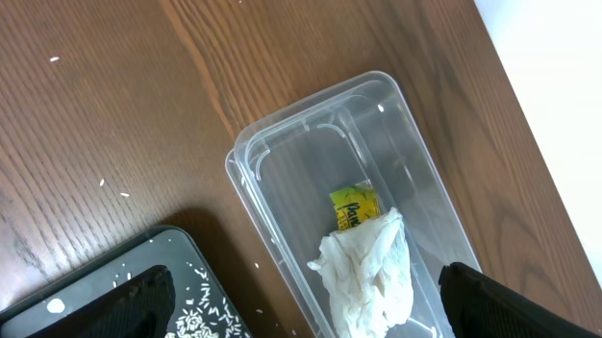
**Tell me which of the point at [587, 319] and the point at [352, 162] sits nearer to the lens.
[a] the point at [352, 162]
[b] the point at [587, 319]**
[a] the point at [352, 162]

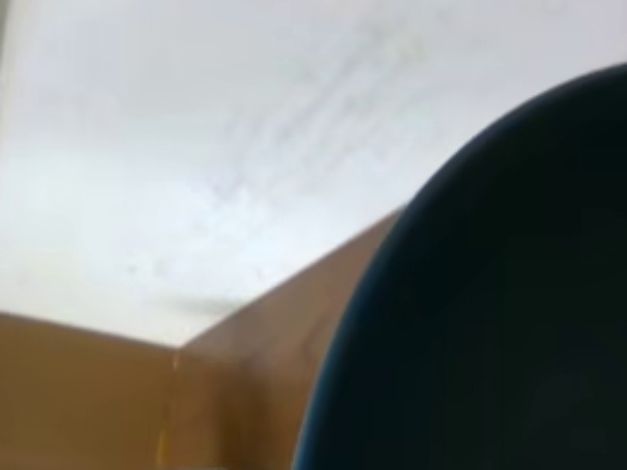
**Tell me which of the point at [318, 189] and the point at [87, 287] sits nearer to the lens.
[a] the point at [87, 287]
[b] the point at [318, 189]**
[b] the point at [318, 189]

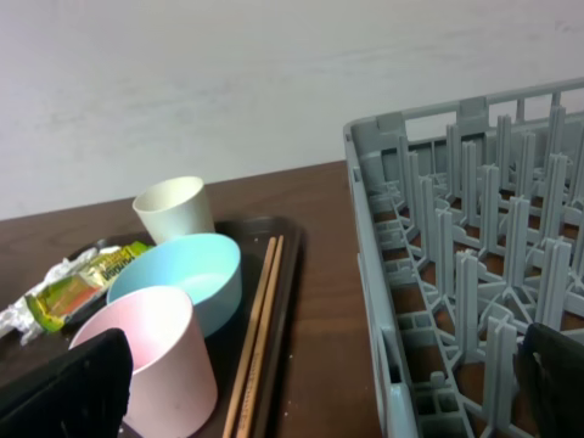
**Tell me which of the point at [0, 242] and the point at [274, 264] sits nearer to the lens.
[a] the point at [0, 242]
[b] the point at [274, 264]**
[b] the point at [274, 264]

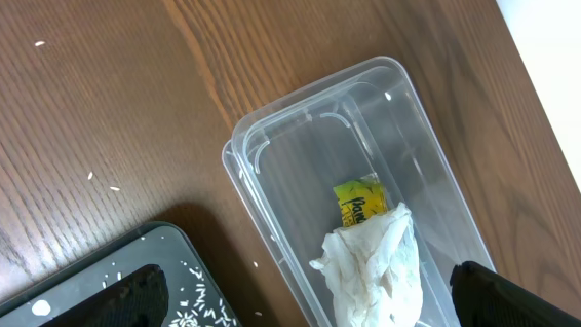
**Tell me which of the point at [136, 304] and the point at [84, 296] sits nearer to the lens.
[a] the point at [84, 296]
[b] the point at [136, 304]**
[b] the point at [136, 304]

